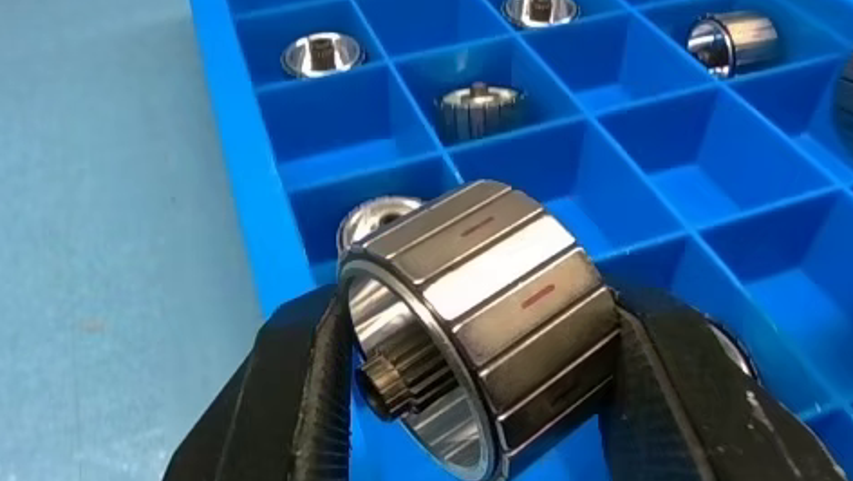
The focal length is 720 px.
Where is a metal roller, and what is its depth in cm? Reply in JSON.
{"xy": [487, 319], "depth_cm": 7.7}
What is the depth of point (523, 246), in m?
0.083
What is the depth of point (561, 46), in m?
0.275
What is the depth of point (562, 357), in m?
0.080
